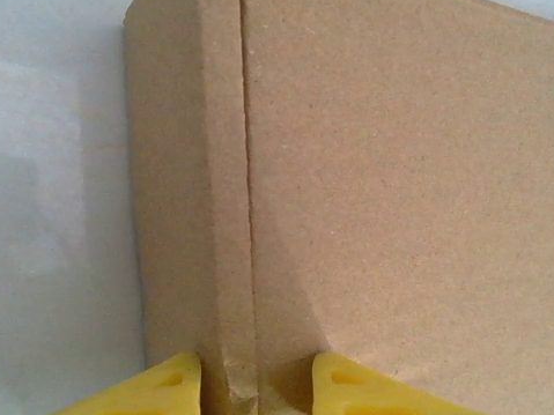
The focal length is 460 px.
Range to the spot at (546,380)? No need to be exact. 15 cm
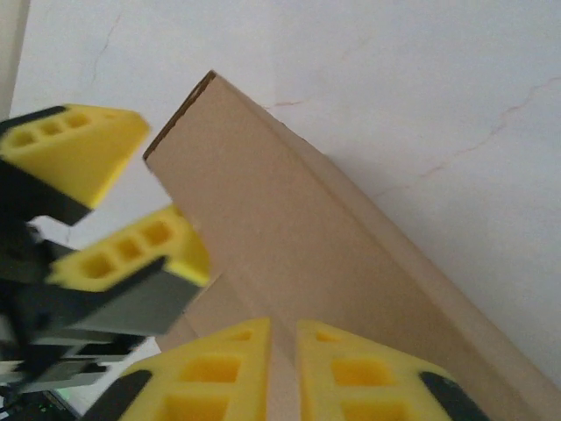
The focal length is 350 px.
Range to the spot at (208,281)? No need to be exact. 15 cm
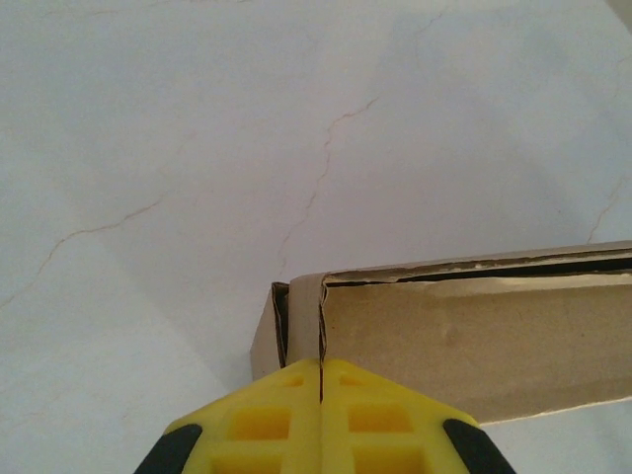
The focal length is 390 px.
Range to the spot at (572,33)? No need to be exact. 50 cm
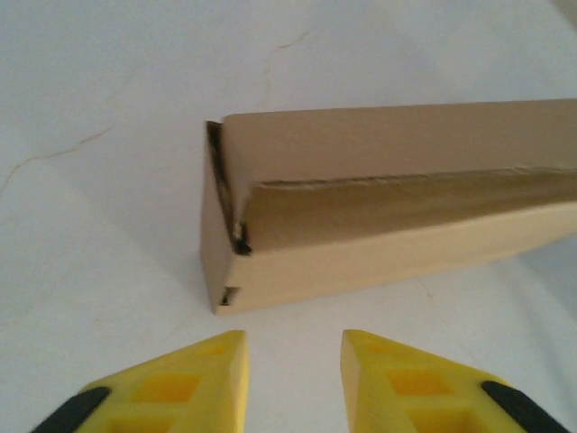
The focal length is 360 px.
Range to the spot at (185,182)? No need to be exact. 28 cm
